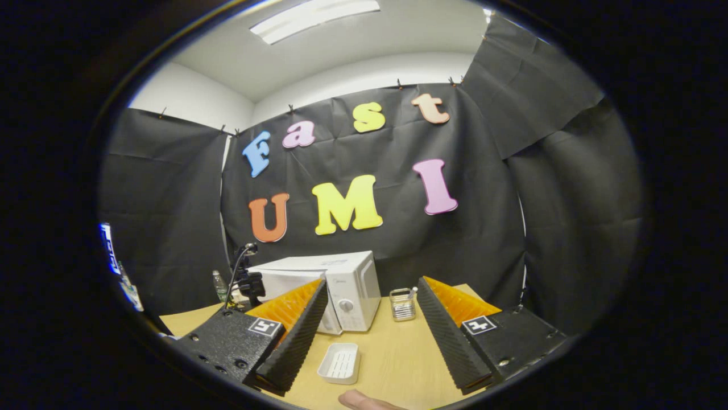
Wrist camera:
measured depth of the point at (447, 136) (inches):
32.9
larger camera distance the point at (302, 159) or the point at (359, 240):
point at (302, 159)
closest to lens, the point at (453, 141) or the point at (326, 115):
point at (453, 141)
the point at (323, 160) or the point at (499, 271) in front:
point at (499, 271)
true distance the point at (302, 159) to the point at (453, 141) (inches):
34.7
